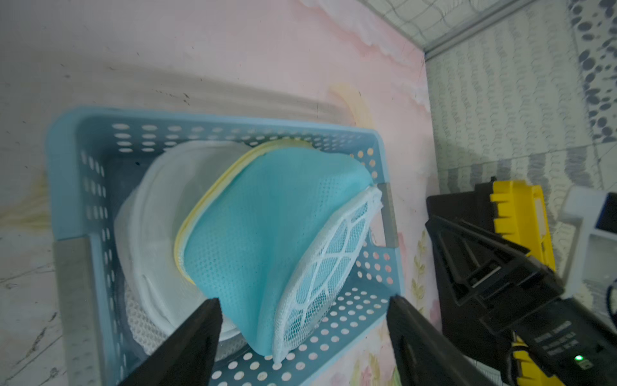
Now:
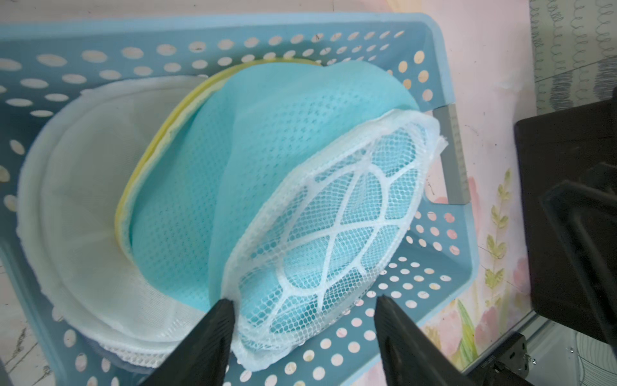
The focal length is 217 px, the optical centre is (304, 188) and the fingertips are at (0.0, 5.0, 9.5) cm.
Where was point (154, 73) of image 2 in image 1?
[217, 138]
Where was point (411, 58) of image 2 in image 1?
[365, 150]
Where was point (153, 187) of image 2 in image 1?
[208, 212]
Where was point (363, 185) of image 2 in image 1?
[340, 227]
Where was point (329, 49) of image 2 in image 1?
[319, 138]
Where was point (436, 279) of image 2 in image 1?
[378, 301]
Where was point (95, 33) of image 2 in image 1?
[207, 121]
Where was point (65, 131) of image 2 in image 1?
[162, 168]
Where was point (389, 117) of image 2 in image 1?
[369, 190]
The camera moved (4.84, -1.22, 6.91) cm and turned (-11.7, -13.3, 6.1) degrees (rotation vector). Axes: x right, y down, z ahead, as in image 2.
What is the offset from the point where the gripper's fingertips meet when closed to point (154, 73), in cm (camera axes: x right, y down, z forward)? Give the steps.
Same point in image 1: (217, 138)
Lens distortion: small
Corrected for the turn = (217, 138) rotated by (11.7, 13.3, -6.1) degrees = (261, 101)
Shift in x = 261 - 154 = 107 px
Pixels from centre = 261 - 304 = -43 px
Depth = (focal length · move right - pixels from centre · move ahead) / shift = (217 · 4.84 - (-43) · 6.91) / 107 = (1050.28 - (-297.13)) / 107 = 1347.41 / 107 = 12.6 cm
Right of the camera ≈ -8.7 cm
Down from the camera ≈ -6.2 cm
From the fingertips = (right, down, depth) - fingertips = (-8.7, -6.2, 12.6) - (0.0, 5.0, 9.5) = (-8.7, -11.2, 3.1) cm
Between the fingers? no
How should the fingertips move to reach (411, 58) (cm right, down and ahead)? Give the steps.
Same point in image 1: (365, 150)
Lens distortion: small, but non-square pixels can throw off triangulation
Depth by eye ≈ 18.5 cm
Right of the camera ≈ 9.2 cm
Down from the camera ≈ -10.4 cm
From the fingertips = (right, down, depth) - fingertips = (9.2, -10.4, 18.5) - (0.0, 5.0, 9.5) = (9.2, -15.4, 9.0) cm
Between the fingers? no
